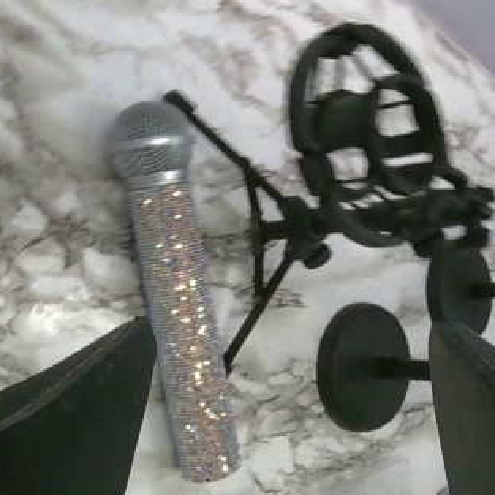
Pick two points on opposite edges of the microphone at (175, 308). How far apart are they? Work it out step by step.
Physical size ~ 22.9 cm
Edge pixels: (145, 104), (201, 481)
Size in pixels = sqrt((201 - 145)**2 + (481 - 104)**2) = 381 px
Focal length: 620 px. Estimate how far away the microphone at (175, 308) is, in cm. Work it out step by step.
Depth = focal length * physical size / size in pixels = 620 * 22.9 / 381 = 37.3 cm
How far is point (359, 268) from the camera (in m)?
0.546
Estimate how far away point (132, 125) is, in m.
0.353
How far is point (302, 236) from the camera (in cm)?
40.7
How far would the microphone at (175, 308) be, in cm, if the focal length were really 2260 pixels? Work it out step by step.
Depth = focal length * physical size / size in pixels = 2260 * 22.9 / 381 = 135.8 cm
